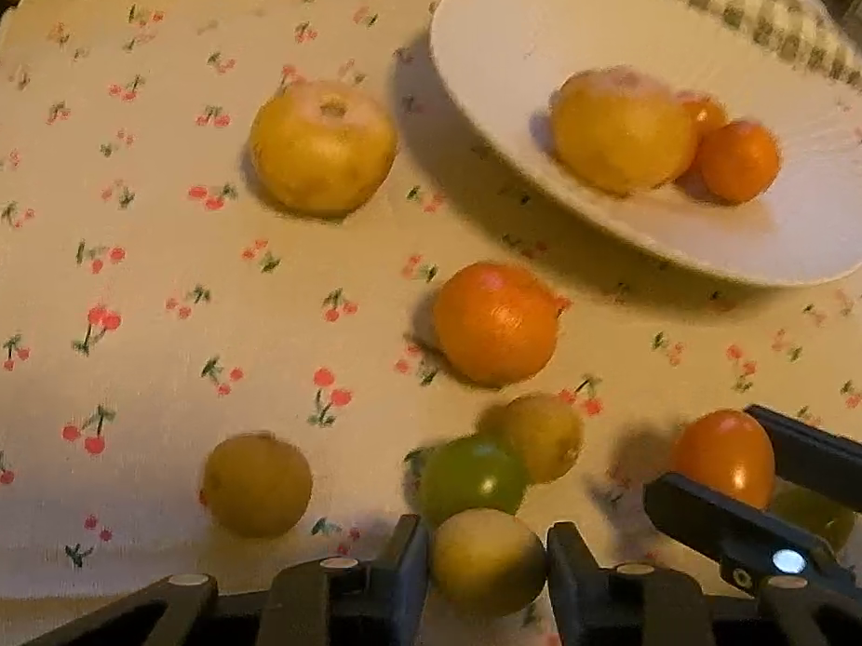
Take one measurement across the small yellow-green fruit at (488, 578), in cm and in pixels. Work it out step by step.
True span ≈ 2.2 cm
Endpoints: (488, 510), (488, 617)
Span in pixels = 617 - 510 = 107 px
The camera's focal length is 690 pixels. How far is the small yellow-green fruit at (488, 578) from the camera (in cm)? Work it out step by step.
Distance from the camera = focal length * true span / span in pixels = 690 * 2.2 / 107 = 14.2 cm
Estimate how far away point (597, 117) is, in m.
0.230
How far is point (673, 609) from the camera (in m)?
0.088
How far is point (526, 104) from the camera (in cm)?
27.7
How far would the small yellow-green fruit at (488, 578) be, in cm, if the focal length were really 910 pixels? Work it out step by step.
Distance from the camera = focal length * true span / span in pixels = 910 * 2.2 / 107 = 18.7 cm
